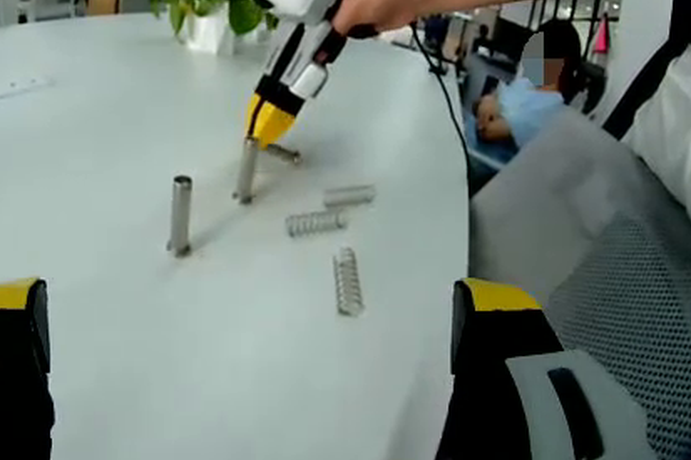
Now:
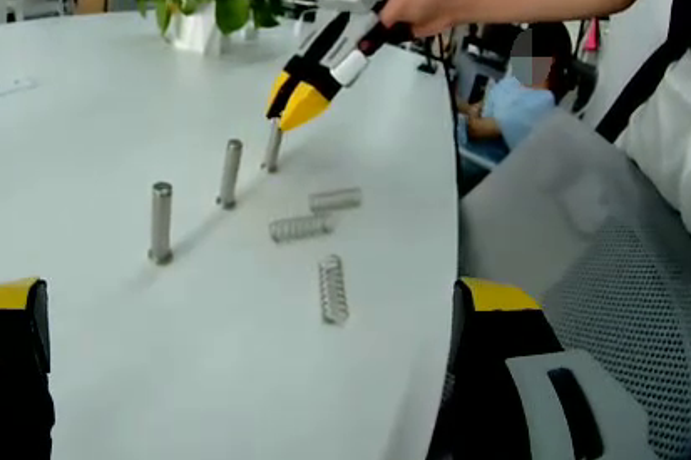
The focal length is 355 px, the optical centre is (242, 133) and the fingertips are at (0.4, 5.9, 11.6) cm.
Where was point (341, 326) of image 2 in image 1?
[356, 318]
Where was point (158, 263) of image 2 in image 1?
[175, 255]
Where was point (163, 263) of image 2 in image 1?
[180, 255]
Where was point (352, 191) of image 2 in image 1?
[366, 188]
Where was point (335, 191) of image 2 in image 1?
[349, 187]
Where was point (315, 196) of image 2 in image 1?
[330, 192]
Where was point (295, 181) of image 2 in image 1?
[311, 177]
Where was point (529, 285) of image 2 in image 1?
[534, 283]
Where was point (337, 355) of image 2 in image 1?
[350, 347]
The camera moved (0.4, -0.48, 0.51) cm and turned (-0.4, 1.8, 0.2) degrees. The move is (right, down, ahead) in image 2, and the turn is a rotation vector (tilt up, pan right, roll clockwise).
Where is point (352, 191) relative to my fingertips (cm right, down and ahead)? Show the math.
In image 1: (366, 188)
Lens distortion: small
Corrected for the turn = (366, 188) rotated by (0.4, -1.8, -0.2) degrees = (354, 184)
Parallax in y = 184 − 191 = -7 px, too small to triangulate
Depth by eye ≈ 32.2 cm
Right of the camera ≈ 10.4 cm
Down from the camera ≈ 5.5 cm
From the fingertips = (right, down, depth) − fingertips = (10.4, 5.5, 32.2) − (0.4, 5.9, 11.6) = (10.0, -0.4, 20.6) cm
Would closing now pinch that exact spot? no
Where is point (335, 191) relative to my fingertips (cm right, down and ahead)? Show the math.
In image 1: (349, 187)
Lens distortion: small
Corrected for the turn = (349, 187) rotated by (0.4, -1.8, -0.2) degrees = (337, 184)
Parallax in y = 184 − 191 = -7 px, too small to triangulate
Depth by eye ≈ 32.0 cm
Right of the camera ≈ 8.7 cm
Down from the camera ≈ 5.5 cm
From the fingertips = (right, down, depth) − fingertips = (8.7, 5.5, 32.0) − (0.4, 5.9, 11.6) = (8.3, -0.4, 20.4) cm
Would closing now pinch that exact spot? no
